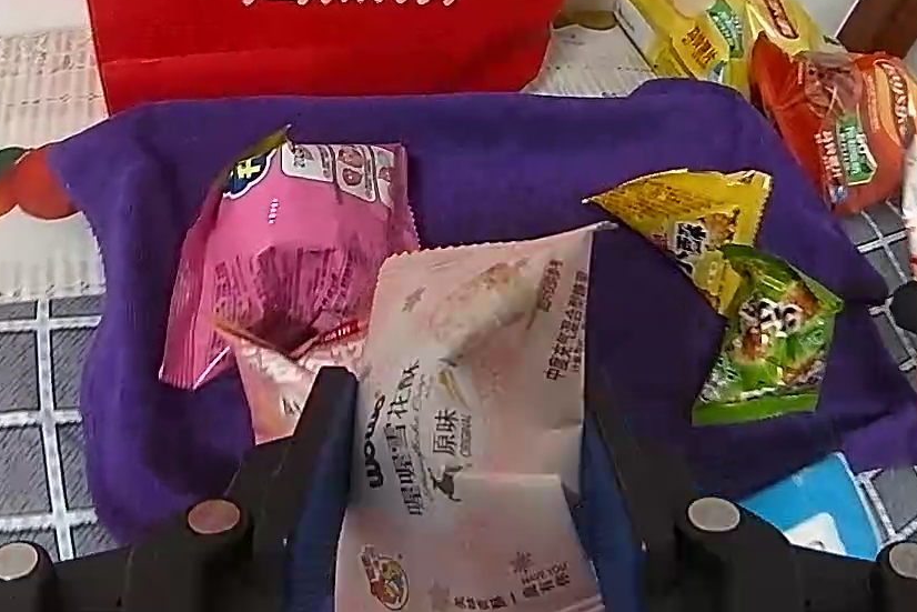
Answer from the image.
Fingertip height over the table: 12cm.
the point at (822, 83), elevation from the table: 6cm.
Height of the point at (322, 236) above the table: 6cm.
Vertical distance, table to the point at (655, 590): 17cm.
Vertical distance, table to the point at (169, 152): 3cm.
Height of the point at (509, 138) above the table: 2cm.
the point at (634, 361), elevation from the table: 0cm.
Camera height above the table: 24cm.
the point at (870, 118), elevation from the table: 5cm.
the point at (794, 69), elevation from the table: 6cm.
